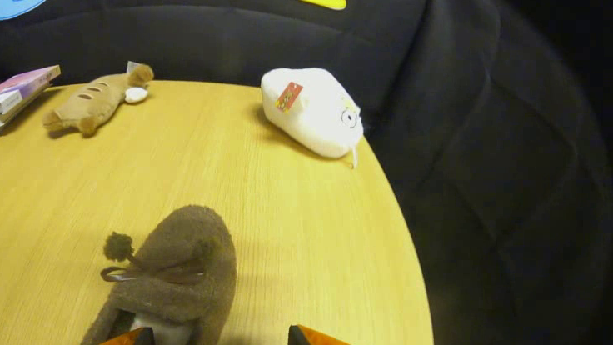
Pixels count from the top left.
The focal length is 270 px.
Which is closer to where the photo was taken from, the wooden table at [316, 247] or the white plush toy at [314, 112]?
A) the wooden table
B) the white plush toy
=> A)
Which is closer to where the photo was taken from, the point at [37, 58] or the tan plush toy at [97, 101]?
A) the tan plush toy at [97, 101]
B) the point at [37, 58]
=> A)
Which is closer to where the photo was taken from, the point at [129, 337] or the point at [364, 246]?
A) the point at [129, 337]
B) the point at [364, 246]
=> A)
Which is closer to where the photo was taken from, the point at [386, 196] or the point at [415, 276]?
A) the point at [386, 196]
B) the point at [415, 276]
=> B)
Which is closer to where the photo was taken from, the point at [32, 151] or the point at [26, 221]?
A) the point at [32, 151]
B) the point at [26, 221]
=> B)
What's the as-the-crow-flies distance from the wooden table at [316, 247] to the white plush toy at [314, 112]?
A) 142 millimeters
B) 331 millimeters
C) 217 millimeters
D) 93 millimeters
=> C)
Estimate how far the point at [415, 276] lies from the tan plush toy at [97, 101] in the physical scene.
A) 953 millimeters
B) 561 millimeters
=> B)
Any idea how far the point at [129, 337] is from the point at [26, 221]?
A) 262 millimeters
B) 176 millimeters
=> A)
